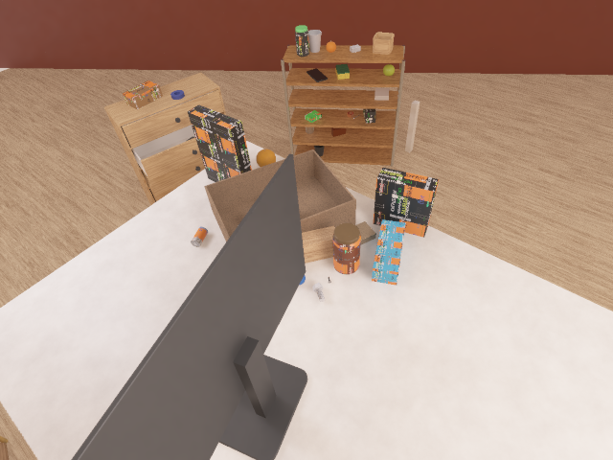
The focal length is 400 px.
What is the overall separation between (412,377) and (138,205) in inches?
86.50

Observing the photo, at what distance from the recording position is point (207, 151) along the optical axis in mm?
1414

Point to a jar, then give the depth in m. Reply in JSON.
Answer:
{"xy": [347, 248], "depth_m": 1.096}

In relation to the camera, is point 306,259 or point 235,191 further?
point 235,191

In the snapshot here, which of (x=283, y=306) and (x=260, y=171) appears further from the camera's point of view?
(x=260, y=171)

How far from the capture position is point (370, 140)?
268.0 cm

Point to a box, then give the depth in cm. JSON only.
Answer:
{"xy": [404, 199], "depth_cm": 119.2}

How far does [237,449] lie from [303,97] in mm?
2149

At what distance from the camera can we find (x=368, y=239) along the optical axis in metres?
1.260

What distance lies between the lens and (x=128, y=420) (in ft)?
1.585

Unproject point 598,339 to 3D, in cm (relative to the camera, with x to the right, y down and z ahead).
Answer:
(72.7, 27.3, 100.3)

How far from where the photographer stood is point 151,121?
6.783ft

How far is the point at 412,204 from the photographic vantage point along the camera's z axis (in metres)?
1.192

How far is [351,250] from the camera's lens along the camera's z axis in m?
1.104

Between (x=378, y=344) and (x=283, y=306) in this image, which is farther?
(x=378, y=344)

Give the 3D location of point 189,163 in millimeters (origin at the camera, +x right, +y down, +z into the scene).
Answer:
(-656, -372, 2249)

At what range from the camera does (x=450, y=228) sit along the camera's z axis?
2.312 meters

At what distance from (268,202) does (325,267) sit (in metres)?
0.544

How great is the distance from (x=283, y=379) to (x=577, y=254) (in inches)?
74.77
